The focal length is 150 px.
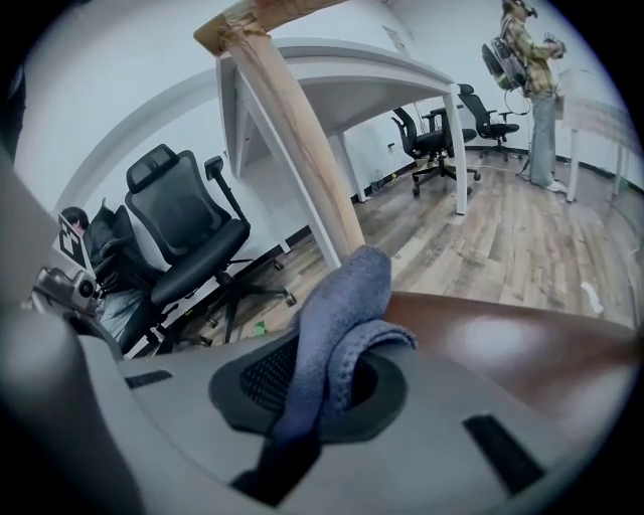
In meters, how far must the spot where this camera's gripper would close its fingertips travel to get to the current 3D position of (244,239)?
0.557

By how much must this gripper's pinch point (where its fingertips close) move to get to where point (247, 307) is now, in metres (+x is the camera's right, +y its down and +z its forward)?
(-0.417, 0.257, 0.776)

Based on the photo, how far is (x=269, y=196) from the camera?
3.509 ft

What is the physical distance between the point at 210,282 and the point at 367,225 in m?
1.273

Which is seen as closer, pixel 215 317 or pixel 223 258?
pixel 223 258

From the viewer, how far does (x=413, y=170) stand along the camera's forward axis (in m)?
1.620

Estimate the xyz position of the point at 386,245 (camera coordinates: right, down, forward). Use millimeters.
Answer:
(400, -66, 801)

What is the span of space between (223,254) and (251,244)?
63.3 cm

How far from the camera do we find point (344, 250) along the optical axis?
0.388 feet

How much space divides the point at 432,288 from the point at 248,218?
1172 mm

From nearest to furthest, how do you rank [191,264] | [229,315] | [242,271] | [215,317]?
[191,264], [229,315], [215,317], [242,271]

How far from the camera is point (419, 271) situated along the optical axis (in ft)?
1.911

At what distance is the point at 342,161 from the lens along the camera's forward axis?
124.0 centimetres

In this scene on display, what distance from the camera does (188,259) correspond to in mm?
626

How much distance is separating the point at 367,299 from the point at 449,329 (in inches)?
2.79

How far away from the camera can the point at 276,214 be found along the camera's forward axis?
1144 mm

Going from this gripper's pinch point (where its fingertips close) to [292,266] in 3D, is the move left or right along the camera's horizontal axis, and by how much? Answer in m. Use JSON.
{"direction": "left", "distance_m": 0.151}

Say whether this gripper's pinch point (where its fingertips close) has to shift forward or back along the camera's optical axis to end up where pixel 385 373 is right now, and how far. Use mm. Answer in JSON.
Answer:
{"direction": "back", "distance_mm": 53}

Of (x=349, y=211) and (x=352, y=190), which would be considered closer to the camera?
(x=349, y=211)

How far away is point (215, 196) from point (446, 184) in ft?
6.097

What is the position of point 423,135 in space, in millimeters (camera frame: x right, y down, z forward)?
(854, -969, 857)

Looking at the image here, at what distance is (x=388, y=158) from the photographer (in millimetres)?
1463

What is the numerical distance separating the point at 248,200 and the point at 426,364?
1192 millimetres

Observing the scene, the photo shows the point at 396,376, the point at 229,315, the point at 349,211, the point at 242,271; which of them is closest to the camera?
the point at 396,376

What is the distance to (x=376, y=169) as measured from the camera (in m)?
1.437

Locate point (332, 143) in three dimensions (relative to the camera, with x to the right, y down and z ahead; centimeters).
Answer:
(15.2, -99.2, 113.3)

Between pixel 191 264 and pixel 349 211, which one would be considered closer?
pixel 349 211
